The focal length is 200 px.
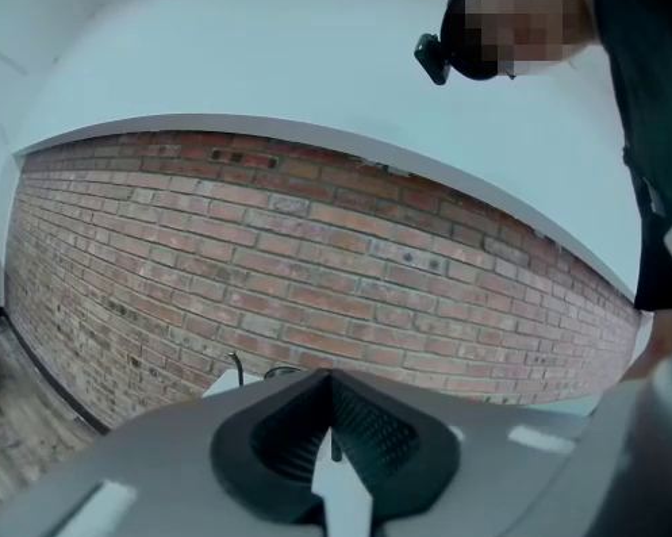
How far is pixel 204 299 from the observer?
1.633ft

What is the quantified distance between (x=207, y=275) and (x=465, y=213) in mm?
755

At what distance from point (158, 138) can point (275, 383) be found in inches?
33.51

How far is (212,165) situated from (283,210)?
261mm

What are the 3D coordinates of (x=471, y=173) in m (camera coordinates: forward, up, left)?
(0.403, 0.220, -0.314)

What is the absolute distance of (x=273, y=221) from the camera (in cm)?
51.2

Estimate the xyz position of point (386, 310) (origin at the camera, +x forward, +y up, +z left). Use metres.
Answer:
(0.526, -0.111, -0.132)

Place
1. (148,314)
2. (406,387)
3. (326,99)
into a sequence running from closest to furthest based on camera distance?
(406,387) < (326,99) < (148,314)

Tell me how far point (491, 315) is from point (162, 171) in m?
1.124

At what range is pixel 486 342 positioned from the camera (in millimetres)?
543

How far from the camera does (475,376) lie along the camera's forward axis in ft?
1.776

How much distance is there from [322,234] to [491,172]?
453 millimetres

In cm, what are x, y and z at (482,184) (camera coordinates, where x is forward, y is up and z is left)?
(42.4, 20.6, -35.9)

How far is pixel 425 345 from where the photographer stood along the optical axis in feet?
1.743

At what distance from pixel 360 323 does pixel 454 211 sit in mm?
419

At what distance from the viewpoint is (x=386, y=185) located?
0.527 m

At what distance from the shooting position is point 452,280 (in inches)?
21.12

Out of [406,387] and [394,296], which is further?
[394,296]

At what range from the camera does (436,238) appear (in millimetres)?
534

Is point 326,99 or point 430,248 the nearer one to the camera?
point 326,99

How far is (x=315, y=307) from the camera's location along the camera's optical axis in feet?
1.693

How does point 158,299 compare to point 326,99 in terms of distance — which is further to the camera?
point 158,299

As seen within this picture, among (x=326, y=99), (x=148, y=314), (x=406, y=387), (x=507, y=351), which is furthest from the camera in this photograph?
(x=507, y=351)
